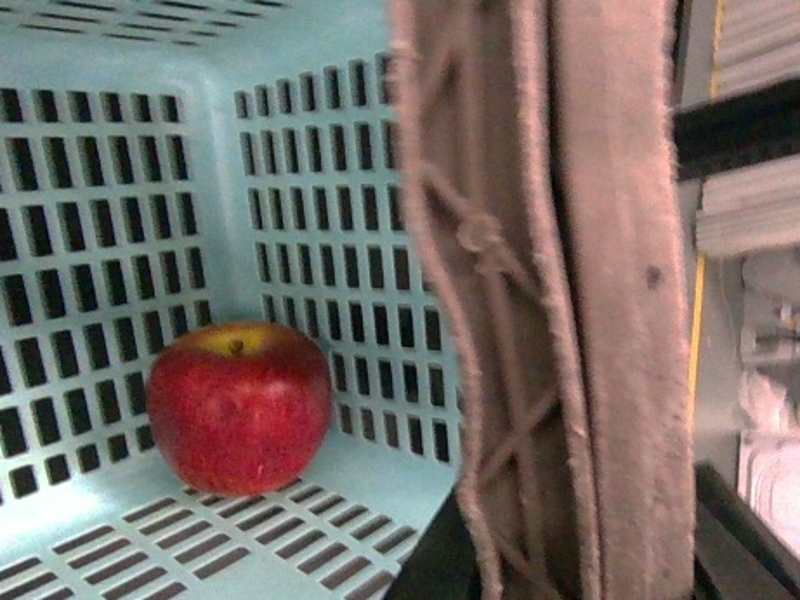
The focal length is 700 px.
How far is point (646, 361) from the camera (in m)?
0.072
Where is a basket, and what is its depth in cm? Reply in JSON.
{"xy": [172, 123], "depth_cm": 31.8}
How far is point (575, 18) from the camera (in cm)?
6.8
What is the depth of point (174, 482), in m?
0.336
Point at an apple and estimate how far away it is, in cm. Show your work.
Location: (242, 391)
Edge pixels: (148, 409), (330, 409)
Size in the image = 330 - 148 = 182 px
Real size ~ 7.8 cm
Distance = focal length * real size / size in the image = 700 * 7.8 / 182 = 30.0 cm
